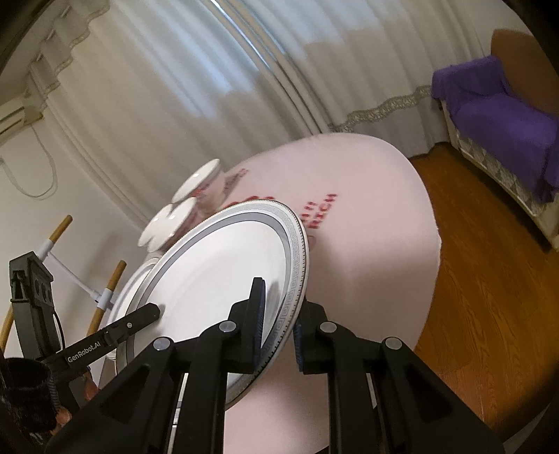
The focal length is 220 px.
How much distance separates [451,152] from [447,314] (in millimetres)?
890

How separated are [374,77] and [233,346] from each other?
3.418 feet

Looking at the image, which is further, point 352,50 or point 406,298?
point 352,50

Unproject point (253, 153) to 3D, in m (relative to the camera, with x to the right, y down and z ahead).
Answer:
(-0.104, -0.357, 0.971)

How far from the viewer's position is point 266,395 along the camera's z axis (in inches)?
4.11

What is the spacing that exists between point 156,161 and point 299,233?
1.118 metres

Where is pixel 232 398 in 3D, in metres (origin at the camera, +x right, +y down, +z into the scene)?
(-0.017, 0.067, 0.065)

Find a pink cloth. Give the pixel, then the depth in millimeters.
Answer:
(367, 251), 139 millimeters

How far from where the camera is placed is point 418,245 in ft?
0.386

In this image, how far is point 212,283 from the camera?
155 mm

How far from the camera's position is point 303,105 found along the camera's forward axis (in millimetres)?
783

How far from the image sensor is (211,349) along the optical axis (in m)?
0.060

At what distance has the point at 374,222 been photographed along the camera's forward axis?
0.153 metres

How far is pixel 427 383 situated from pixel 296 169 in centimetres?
27.9

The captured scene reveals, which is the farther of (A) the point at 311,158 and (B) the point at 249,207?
(A) the point at 311,158

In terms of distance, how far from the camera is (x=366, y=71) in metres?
0.677

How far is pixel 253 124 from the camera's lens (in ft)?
2.867

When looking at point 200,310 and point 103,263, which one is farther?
point 103,263
